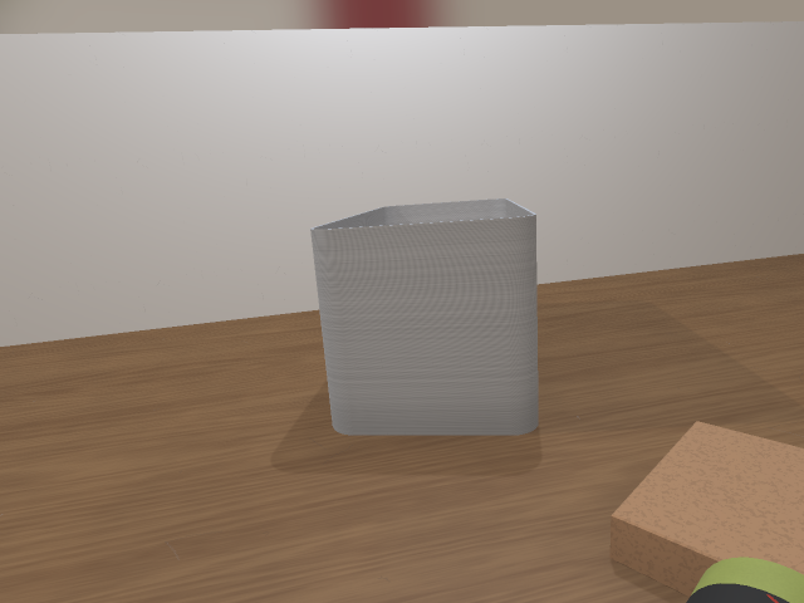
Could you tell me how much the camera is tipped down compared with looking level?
About 13 deg
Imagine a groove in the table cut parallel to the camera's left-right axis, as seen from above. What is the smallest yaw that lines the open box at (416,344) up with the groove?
About 82 deg
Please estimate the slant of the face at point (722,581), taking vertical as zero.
About 55 deg
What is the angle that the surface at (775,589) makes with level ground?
About 1 deg
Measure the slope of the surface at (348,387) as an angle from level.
About 90 deg
